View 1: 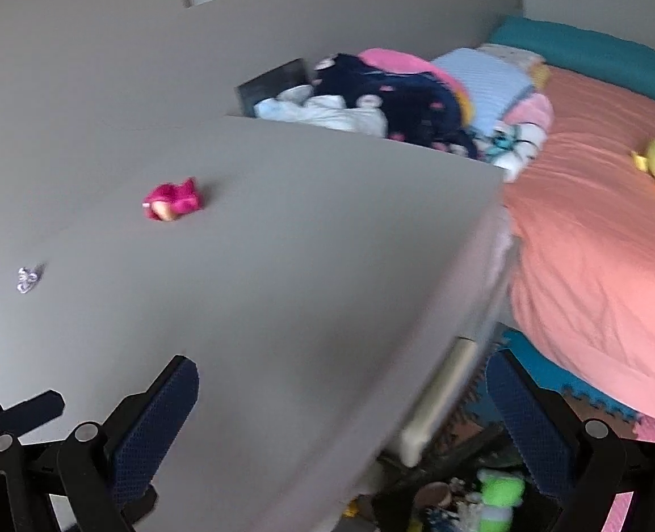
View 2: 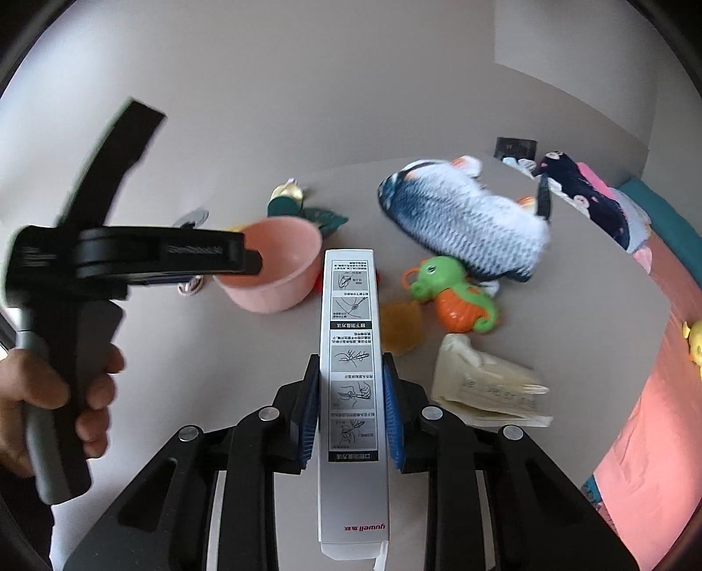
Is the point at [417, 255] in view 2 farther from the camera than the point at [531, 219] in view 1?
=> No
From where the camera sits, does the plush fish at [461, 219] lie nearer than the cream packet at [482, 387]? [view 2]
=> No
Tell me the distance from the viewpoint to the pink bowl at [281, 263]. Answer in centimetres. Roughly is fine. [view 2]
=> 23 cm
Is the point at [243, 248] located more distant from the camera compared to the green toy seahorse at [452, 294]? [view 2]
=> No
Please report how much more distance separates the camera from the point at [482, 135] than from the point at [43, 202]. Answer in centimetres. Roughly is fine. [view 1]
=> 30 cm
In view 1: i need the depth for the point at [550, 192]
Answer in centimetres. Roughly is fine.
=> 65 cm
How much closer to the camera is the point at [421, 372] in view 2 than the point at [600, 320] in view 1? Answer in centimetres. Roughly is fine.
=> 41 cm
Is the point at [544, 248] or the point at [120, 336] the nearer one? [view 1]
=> The point at [120, 336]
